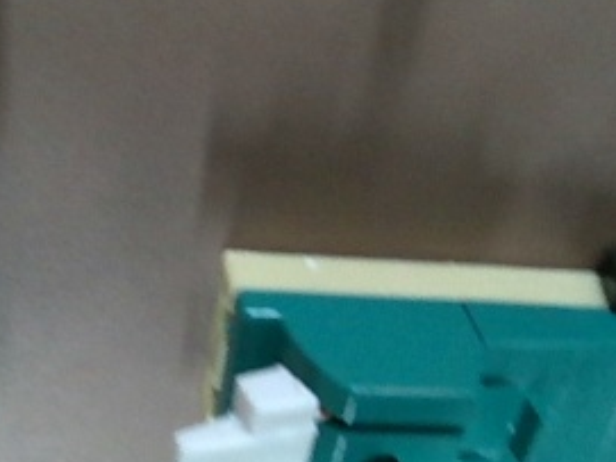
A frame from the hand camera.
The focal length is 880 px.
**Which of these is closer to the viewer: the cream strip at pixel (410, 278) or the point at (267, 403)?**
the point at (267, 403)

